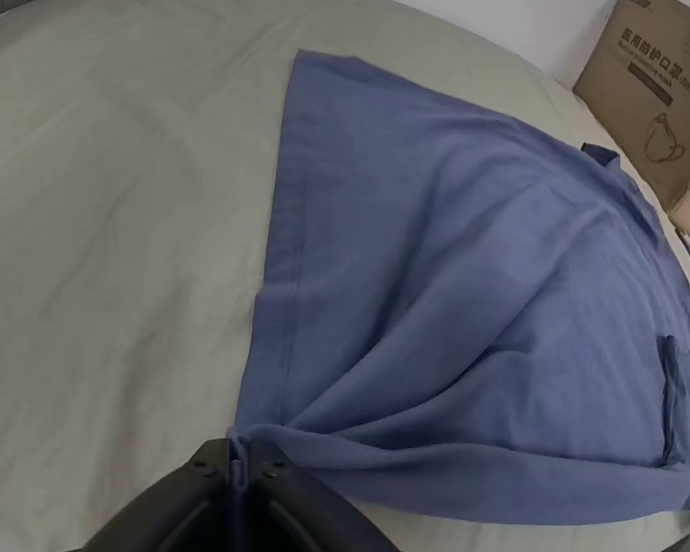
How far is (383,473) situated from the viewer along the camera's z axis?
0.468ft

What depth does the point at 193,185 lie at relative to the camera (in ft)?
0.668

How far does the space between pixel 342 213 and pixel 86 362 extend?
168 millimetres

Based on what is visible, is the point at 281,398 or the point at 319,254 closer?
the point at 281,398

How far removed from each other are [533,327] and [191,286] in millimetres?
211

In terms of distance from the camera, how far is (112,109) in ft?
0.746

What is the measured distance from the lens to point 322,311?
18.0 cm

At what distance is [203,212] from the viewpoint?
193 millimetres

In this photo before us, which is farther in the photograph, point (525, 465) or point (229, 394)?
point (525, 465)

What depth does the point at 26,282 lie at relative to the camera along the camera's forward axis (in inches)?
5.15

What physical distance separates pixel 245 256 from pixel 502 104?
0.502 metres

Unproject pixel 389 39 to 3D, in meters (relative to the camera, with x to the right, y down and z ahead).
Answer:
(0.096, -0.380, 0.521)

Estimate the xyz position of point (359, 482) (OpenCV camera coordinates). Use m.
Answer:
(0.010, 0.086, 0.138)

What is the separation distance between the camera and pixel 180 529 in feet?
0.189

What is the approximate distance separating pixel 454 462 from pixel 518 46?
4.022 feet

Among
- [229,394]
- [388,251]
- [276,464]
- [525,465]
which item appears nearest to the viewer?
[276,464]

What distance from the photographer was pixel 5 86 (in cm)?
21.4

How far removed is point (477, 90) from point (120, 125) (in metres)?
0.496

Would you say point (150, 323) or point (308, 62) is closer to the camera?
point (150, 323)

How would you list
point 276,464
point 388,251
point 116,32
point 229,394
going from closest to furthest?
point 276,464
point 229,394
point 388,251
point 116,32

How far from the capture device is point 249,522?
7.9cm

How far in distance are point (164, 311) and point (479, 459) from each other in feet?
0.543

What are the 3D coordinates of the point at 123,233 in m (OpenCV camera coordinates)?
(-0.116, -0.024, 0.167)
